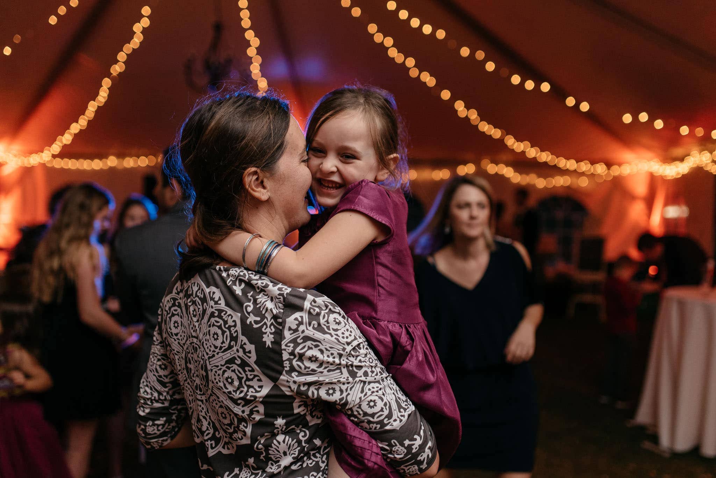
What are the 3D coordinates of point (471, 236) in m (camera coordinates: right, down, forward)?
(0.49, -0.01, 2.28)

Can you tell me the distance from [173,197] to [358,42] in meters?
3.70

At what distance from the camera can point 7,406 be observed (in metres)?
2.10

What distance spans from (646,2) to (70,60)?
367 centimetres

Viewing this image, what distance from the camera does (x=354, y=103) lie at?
1.29m

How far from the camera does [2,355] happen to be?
2.29 meters

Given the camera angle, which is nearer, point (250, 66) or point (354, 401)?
point (354, 401)

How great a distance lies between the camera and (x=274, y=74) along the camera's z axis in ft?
19.8

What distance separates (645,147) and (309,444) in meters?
8.08

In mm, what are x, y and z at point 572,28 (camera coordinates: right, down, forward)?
(1820, -1789, 4457)

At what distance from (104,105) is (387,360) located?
239 cm

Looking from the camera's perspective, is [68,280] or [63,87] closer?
[63,87]

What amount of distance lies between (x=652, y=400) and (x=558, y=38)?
3.13m

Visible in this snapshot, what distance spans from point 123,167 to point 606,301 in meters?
7.77

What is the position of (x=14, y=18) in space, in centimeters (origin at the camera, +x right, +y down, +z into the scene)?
(-90, -57, 137)

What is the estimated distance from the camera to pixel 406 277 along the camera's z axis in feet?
3.97

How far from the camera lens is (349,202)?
112cm

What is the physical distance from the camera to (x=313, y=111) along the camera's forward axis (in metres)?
1.38

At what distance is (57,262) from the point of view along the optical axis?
2580 mm

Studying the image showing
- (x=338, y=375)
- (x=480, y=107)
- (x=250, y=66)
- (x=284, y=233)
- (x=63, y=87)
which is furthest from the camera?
(x=480, y=107)

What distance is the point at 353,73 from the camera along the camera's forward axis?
5.83 m

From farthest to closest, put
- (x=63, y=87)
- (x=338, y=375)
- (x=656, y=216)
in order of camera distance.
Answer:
(x=656, y=216) → (x=63, y=87) → (x=338, y=375)

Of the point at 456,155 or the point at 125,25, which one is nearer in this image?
the point at 125,25
